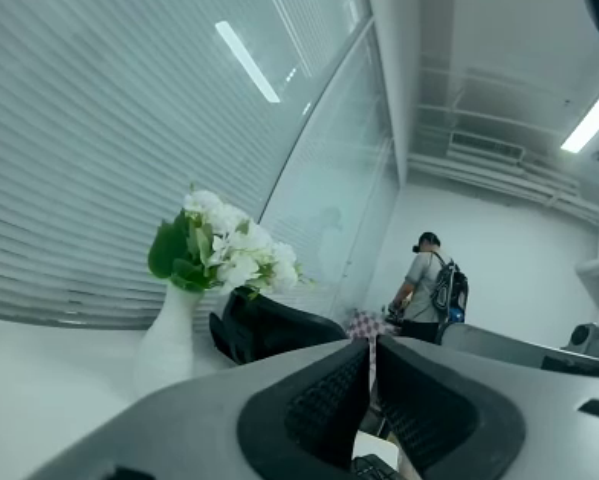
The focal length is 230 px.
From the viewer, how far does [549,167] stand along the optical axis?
1.63 meters

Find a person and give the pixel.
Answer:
[430,289]

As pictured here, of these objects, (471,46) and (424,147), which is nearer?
(471,46)

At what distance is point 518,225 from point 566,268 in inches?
35.42

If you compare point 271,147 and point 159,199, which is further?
point 271,147

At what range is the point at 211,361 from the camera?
1.696 feet

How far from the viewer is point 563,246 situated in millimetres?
1761

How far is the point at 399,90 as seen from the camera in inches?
59.64

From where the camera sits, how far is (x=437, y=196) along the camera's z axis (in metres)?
2.60

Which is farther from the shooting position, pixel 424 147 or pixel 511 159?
pixel 424 147

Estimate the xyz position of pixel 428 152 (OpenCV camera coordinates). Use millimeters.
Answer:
(1559, -1105, 2430)

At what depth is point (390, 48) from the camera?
1123 millimetres

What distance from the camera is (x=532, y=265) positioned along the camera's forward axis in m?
1.91

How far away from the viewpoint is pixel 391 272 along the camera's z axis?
2505 millimetres

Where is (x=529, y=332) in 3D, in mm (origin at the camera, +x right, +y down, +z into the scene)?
(2570, 1176, 1753)

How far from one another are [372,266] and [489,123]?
2.22 m

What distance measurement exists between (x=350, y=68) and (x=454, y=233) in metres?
2.35

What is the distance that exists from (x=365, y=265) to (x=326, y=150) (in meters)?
1.46
